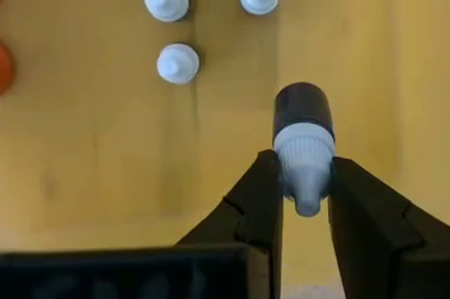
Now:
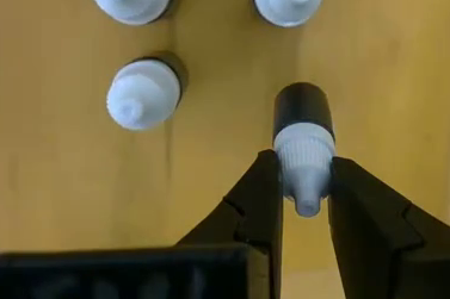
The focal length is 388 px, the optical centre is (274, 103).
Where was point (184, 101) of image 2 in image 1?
[202, 73]
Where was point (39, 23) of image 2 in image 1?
[108, 29]
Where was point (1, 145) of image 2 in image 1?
[88, 112]
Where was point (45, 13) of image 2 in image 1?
[112, 23]
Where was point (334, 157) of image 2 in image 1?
on the gripper
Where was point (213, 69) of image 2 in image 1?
[221, 50]
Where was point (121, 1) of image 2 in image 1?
[162, 7]
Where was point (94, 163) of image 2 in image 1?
[147, 121]
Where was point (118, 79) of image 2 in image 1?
[163, 52]
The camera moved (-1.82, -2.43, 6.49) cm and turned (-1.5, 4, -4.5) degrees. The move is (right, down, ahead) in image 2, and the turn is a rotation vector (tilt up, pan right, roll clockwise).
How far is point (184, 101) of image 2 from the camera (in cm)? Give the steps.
In image 1: (202, 73)
Lens distortion: small
With the camera's turn undone = (202, 73) rotated by (1.5, -4, 4.5) degrees = (176, 55)
Disparity in y = 55 - 101 = -46 px
Pixels from centre = 55 - 103 = -48 px
Depth = (focal length * move down - pixels from centre * move ahead) / disparity = (388 * (-2.43) - (-48) * 6.49) / (-46) = (-942.84 - (-311.52)) / (-46) = -631.32 / (-46) = 13.7 cm
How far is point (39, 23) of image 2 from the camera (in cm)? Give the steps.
In image 1: (108, 29)
Lens distortion: small
With the camera's turn undone = (108, 29) rotated by (1.5, -4, 4.5) degrees = (81, 1)
Disparity in x = 81 - 39 = 42 px
Pixels from centre = 81 - 274 = -193 px
Depth = (focal length * move right - pixels from centre * move ahead) / disparity = (388 * (-1.82) - (-193) * 6.49) / 42 = (-706.16 - (-1252.57)) / 42 = 546.41 / 42 = 13.0 cm
